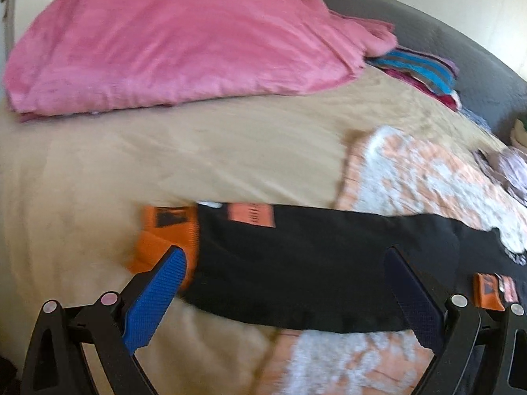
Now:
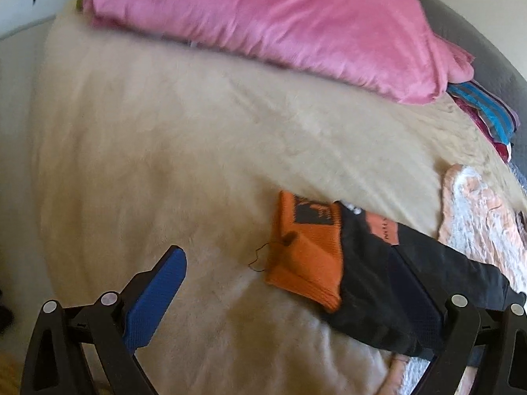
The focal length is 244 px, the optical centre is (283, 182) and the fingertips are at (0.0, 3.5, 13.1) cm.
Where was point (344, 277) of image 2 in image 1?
[198, 262]
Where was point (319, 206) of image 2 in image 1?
[177, 210]
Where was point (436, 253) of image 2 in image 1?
[331, 221]
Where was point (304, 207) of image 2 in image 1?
[165, 214]
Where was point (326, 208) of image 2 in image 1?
[183, 210]
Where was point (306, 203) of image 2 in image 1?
[166, 210]
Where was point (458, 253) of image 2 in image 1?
[365, 214]
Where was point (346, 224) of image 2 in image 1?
[202, 218]
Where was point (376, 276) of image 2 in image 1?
[237, 257]
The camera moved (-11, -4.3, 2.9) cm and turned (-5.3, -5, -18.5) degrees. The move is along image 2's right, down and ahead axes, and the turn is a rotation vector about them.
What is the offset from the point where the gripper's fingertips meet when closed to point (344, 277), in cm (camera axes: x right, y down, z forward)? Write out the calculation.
Same point in image 1: (198, 262)
Lens distortion: too large to triangulate
Depth by eye ≈ 16.1 cm
Right of the camera ≈ 4.4 cm
Down from the camera ≈ 6.7 cm
From the fingertips = (right, down, depth) - fingertips = (4.4, 6.7, 16.1) - (0.0, 3.5, 13.1) = (4.4, 3.2, 3.0) cm
If I closed now, would that point be between the fingertips? no
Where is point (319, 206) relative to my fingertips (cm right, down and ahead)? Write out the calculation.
Same point in image 1: (177, 210)
Lens distortion: too large to triangulate
Depth by eye ≈ 19.3 cm
Right of the camera = (x - centre x) * depth / focal length = (319 - 283) * 19.3 / 244 = 2.8 cm
Down from the camera = (y - centre y) * depth / focal length = (206 - 182) * 19.3 / 244 = 1.9 cm
From the fingertips = (right, down, depth) - fingertips = (2.8, 1.9, 19.3) - (0.0, 3.5, 13.1) = (2.8, -1.6, 6.2) cm
If I closed now, would that point be between the fingertips? no
